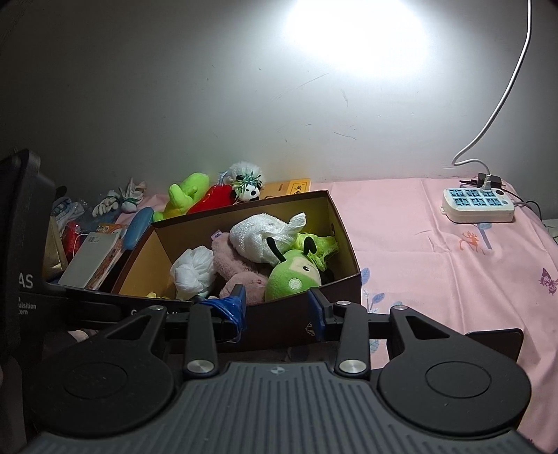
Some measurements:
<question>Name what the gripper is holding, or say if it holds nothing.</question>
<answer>Nothing</answer>
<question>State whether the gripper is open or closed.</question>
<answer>Open</answer>
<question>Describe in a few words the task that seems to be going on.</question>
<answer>Sorting soft toys with a box</answer>
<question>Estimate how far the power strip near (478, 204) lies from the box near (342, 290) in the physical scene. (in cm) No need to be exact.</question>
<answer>About 40 cm.</answer>
